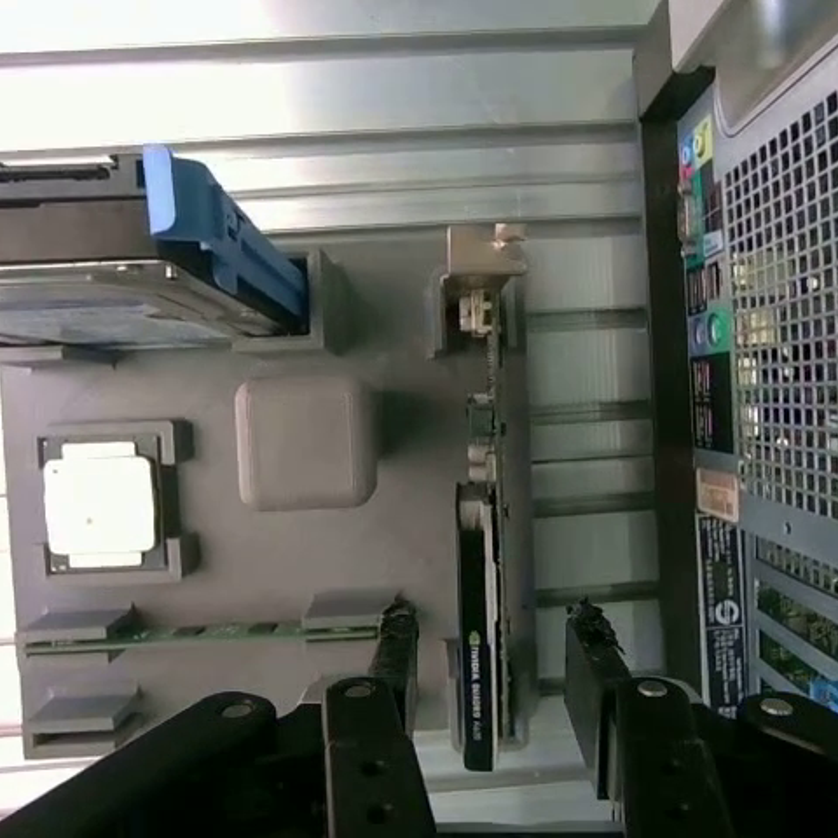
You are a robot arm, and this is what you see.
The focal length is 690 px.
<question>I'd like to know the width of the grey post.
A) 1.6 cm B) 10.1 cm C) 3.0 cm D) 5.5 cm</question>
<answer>C</answer>
